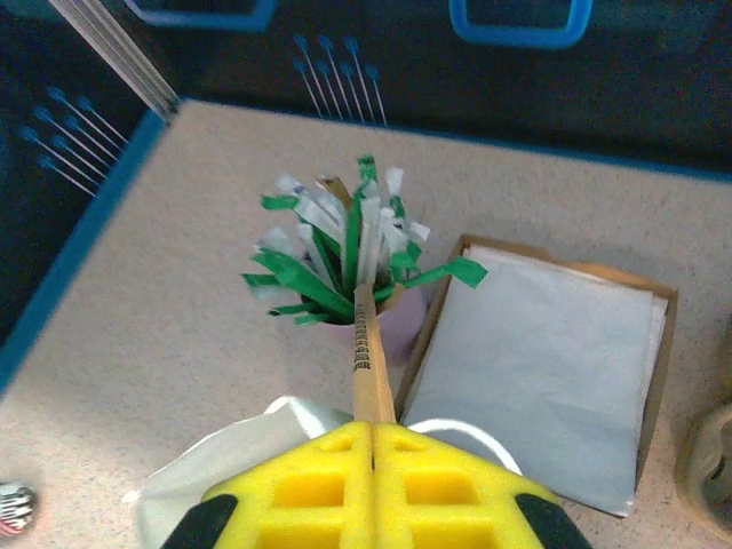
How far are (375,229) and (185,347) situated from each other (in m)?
0.359

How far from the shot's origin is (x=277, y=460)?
0.073 metres

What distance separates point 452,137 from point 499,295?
26.1 cm

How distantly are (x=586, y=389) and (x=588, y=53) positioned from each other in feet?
1.087

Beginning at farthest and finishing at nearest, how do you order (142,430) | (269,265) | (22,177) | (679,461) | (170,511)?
(22,177) > (142,430) > (679,461) > (269,265) > (170,511)

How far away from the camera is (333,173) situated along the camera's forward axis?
24.95 inches

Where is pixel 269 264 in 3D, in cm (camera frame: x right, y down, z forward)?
(-7.4, -1.1, 33.6)

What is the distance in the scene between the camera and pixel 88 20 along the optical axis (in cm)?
65.3

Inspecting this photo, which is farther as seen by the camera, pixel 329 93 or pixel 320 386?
pixel 329 93

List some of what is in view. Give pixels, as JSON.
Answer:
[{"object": "wooden stick", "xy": [368, 343]}]

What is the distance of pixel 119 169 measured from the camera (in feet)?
2.502

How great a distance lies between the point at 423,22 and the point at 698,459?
48.3 cm

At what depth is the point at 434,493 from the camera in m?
0.073

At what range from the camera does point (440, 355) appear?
1.538ft

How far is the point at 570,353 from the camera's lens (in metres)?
0.435

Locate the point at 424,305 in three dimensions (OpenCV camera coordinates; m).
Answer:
(0.057, 0.027, 0.445)

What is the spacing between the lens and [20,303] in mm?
678

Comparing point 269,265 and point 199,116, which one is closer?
point 269,265
